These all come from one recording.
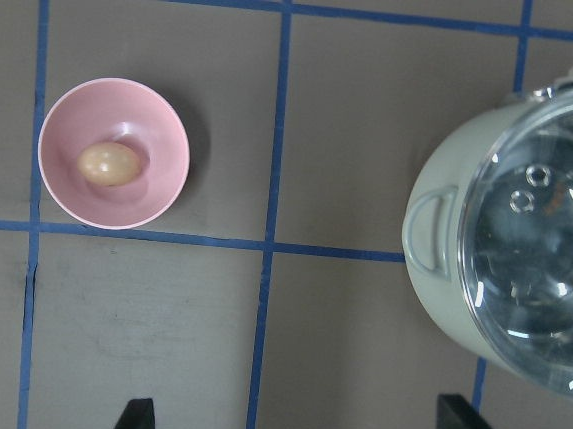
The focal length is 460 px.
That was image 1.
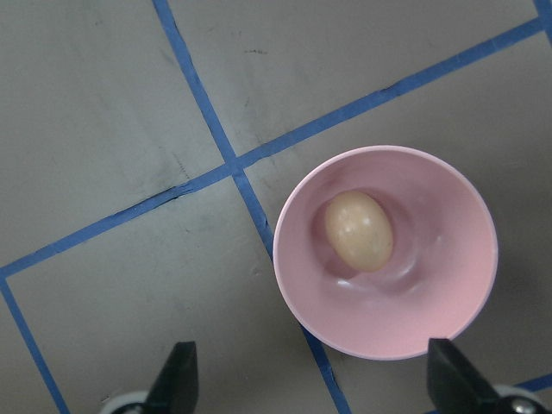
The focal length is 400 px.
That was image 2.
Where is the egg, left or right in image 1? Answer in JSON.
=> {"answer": "left"}
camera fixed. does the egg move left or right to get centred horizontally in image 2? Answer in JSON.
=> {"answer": "left"}
